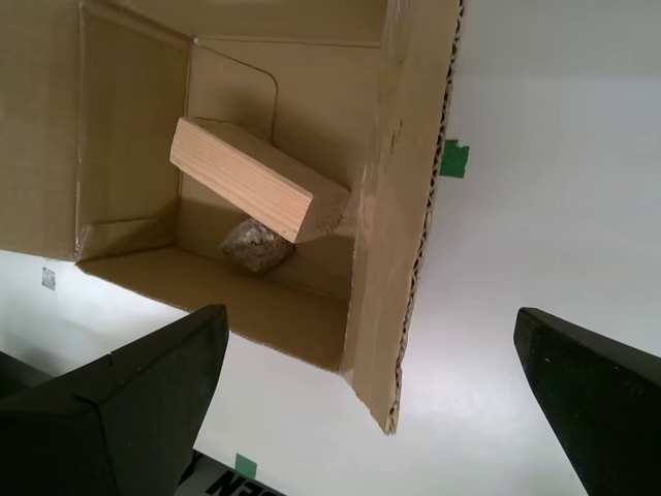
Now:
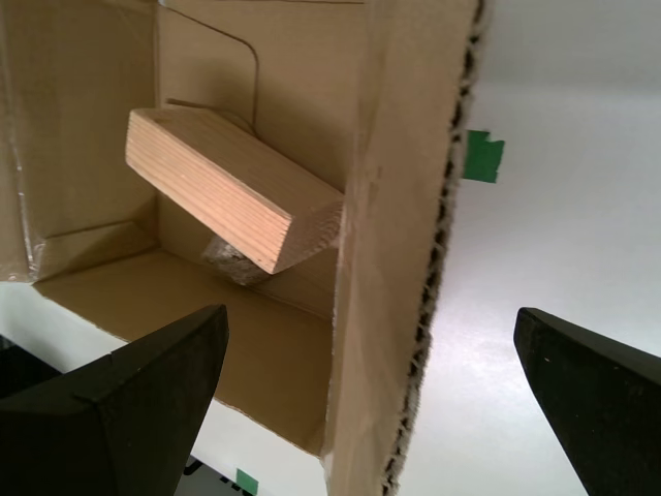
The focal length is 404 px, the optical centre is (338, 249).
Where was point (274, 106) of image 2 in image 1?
[289, 122]
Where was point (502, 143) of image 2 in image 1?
[467, 148]
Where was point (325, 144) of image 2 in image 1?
[332, 151]
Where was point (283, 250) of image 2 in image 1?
[303, 223]
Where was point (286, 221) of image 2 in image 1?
[308, 198]
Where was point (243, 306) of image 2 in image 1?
[257, 286]
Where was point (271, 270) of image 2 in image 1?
[293, 239]
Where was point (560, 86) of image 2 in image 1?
[506, 106]
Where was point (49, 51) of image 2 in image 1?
[112, 72]
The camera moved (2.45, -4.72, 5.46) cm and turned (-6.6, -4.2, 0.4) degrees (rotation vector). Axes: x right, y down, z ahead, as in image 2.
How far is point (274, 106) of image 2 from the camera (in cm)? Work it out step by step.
In image 1: (289, 122)
Lens distortion: small
Corrected for the turn = (289, 122) rotated by (6.6, 4.2, -0.4) degrees = (316, 70)
Disparity in x = 316 - 274 = 42 px
Pixels from centre = 316 - 338 = -22 px
Depth = (focal length * move right - pixels from centre * move ahead) / disparity = (404 * 2.45 - (-22) * 5.46) / 42 = (989.8 - (-120.12)) / 42 = 1109.92 / 42 = 26.4 cm
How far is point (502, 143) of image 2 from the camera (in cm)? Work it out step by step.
In image 1: (467, 148)
Lens distortion: small
Corrected for the turn = (467, 148) rotated by (6.6, 4.2, -0.4) degrees = (505, 92)
Disparity in y = 92 - 143 = -51 px
Pixels from centre = 92 - 249 = -157 px
Depth = (focal length * move down - pixels from centre * move ahead) / disparity = (404 * (-4.72) - (-157) * 5.46) / (-51) = (-1906.88 - (-857.22)) / (-51) = -1049.66 / (-51) = 20.6 cm
